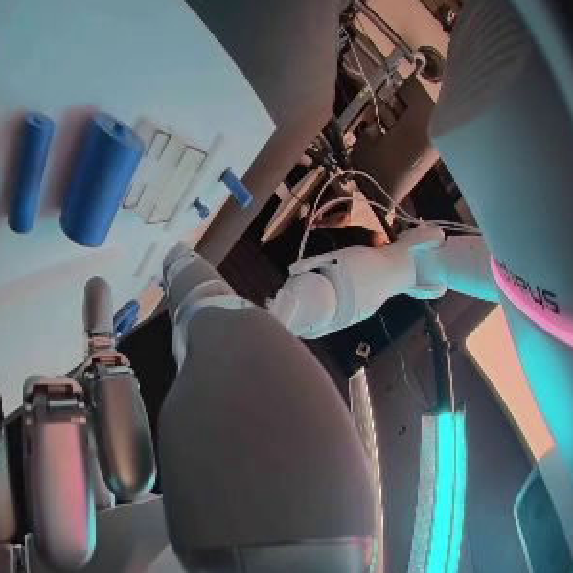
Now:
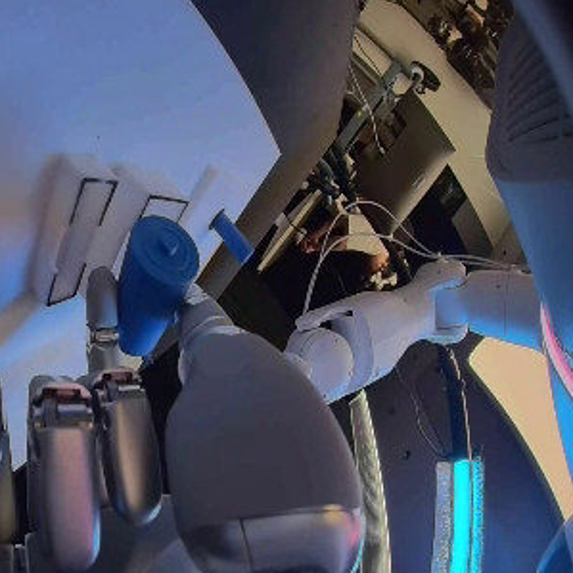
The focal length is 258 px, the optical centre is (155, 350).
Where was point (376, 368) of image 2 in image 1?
[357, 311]
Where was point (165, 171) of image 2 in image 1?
[192, 134]
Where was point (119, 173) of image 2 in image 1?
[170, 131]
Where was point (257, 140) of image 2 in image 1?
[253, 114]
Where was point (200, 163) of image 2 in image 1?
[214, 131]
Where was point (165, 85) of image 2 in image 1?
[197, 82]
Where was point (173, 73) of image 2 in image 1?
[202, 75]
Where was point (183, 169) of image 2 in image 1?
[203, 134]
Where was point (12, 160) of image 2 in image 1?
[121, 115]
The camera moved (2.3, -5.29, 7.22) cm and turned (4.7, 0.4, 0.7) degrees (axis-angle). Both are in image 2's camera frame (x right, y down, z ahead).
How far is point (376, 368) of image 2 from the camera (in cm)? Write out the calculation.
Same point in image 1: (357, 311)
Lens distortion: too large to triangulate
Estimated depth ~ 29.6 cm
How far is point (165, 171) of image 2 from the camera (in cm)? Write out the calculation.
Same point in image 1: (192, 134)
Lens distortion: too large to triangulate
Estimated depth ~ 13.2 cm
